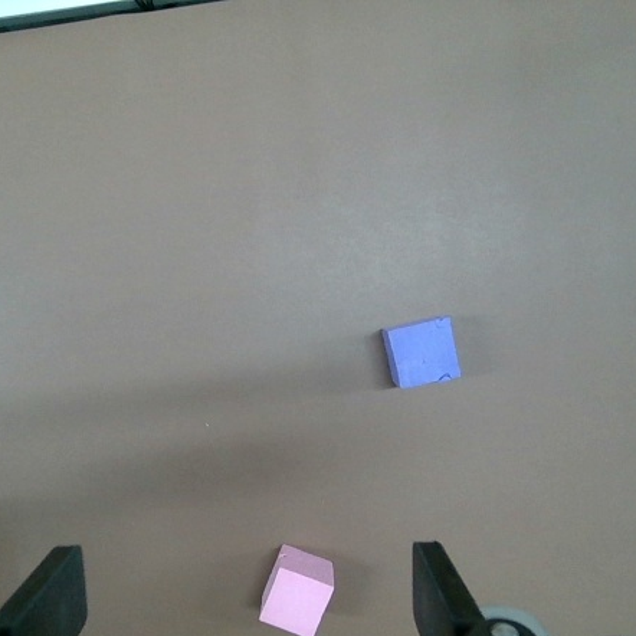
in-plane offset from the gripper's centerline to the pink block at [301, 586] - 1.1 inches to the right and 8.9 inches down
the pink block at [301, 586] depth along approach from the jaw tips - 14.6 inches
